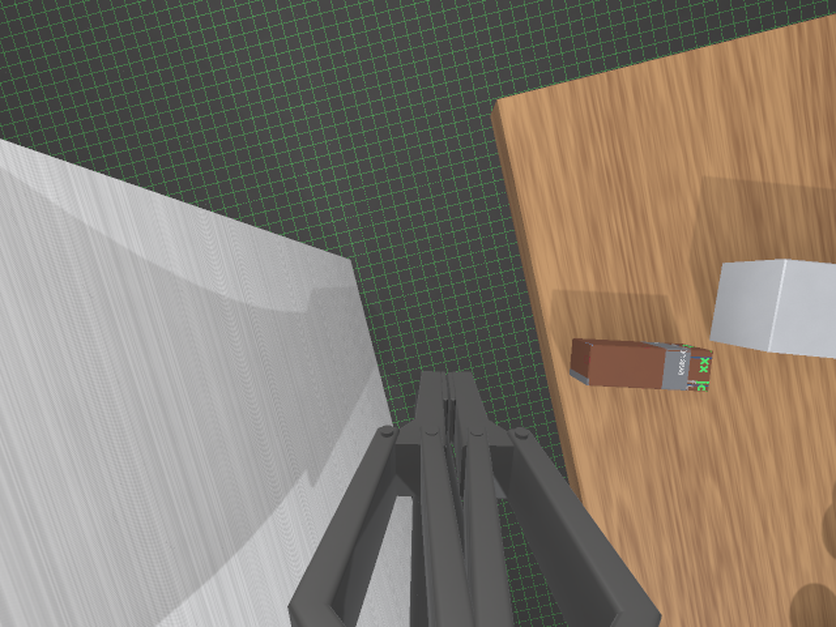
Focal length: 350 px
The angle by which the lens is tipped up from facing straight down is 5 deg.
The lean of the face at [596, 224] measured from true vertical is 90 deg.
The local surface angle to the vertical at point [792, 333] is 90 deg.
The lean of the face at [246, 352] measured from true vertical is 0 deg.
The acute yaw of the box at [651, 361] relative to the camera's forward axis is 87 deg.
